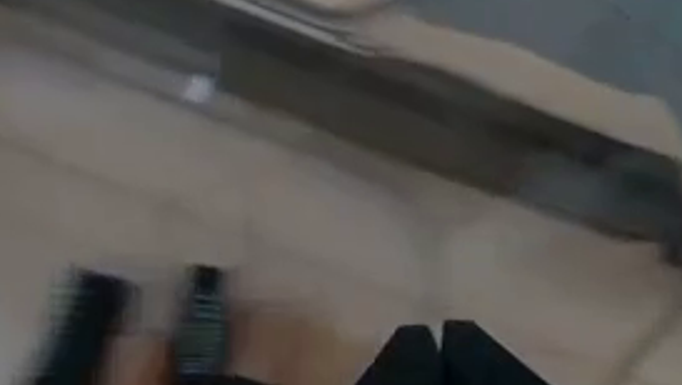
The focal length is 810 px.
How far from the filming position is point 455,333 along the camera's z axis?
0.101 metres

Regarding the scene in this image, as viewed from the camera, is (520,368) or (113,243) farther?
(113,243)

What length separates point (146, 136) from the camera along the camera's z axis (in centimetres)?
20.6

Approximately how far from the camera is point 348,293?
0.201 meters

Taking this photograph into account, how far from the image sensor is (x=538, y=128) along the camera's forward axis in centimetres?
19.9

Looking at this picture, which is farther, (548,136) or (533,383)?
(548,136)

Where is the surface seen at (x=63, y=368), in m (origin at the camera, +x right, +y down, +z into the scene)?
(-0.063, 0.040, 0.184)

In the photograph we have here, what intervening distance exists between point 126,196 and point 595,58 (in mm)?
124

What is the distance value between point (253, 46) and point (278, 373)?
0.079m

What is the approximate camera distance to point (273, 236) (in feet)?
0.668

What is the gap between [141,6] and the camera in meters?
0.201

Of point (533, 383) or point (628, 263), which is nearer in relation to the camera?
point (533, 383)

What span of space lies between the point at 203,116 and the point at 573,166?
0.094 metres

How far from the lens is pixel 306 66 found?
0.201 meters

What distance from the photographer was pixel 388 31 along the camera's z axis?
19.6 cm

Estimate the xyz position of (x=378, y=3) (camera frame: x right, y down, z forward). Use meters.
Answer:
(0.009, -0.045, 0.197)

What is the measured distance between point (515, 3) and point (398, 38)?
0.038m

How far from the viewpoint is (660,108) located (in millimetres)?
201

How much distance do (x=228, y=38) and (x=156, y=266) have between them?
0.059 meters

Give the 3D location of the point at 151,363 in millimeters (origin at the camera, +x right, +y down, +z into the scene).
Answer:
(-44, 40, 188)
